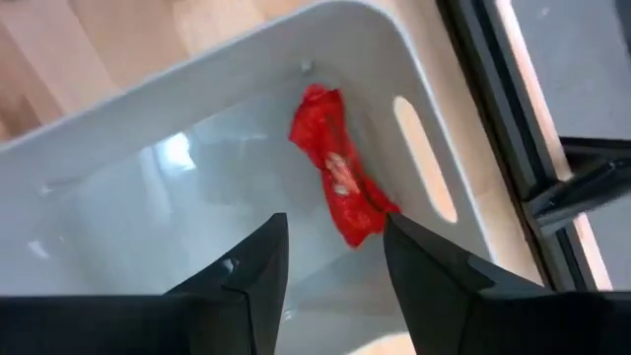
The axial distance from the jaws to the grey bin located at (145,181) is 7 centimetres.
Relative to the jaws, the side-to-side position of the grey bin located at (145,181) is 11 centimetres left.
